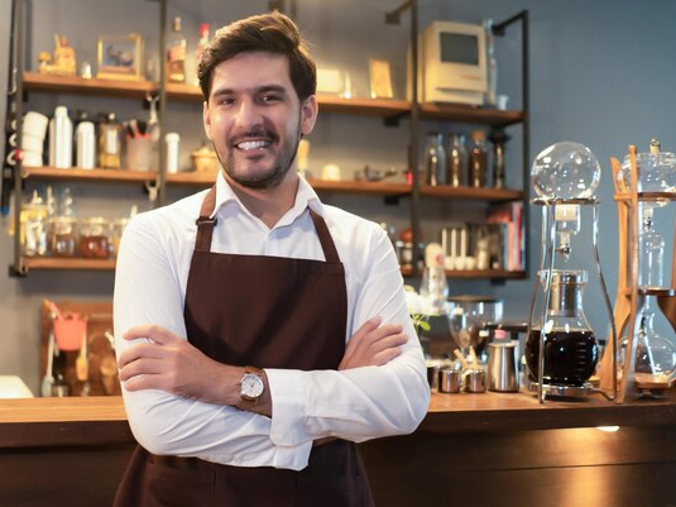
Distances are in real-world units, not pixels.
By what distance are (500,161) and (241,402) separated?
407 cm

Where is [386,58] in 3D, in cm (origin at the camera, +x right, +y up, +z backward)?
(28, 115, -530)

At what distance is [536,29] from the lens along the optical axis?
5.70 m

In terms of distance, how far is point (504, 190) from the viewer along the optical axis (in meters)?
5.20

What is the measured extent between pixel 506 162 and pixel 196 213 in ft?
13.3

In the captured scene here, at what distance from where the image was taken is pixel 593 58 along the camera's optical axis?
585 centimetres

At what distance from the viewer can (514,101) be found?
223 inches

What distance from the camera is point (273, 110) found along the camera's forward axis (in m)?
1.66

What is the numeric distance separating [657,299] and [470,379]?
535 mm

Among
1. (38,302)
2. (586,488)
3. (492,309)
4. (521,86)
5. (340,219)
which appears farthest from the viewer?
(521,86)

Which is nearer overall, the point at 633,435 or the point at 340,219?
the point at 340,219

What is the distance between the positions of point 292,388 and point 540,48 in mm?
4680

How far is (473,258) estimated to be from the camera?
17.1 ft

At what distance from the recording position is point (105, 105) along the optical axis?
15.6 ft

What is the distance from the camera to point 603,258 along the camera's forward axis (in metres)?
5.80

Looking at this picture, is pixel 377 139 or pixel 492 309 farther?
pixel 377 139

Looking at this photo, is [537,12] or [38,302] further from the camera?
[537,12]

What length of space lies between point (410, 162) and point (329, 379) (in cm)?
364

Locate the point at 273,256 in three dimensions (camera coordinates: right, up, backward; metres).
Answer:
(-0.12, 0.00, -1.68)

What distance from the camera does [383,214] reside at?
5.27 m

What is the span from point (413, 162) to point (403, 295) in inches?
129

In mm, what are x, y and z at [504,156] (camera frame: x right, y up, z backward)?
(994, 580, -5378)

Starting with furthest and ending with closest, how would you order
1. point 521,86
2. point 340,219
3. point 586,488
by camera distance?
point 521,86, point 586,488, point 340,219
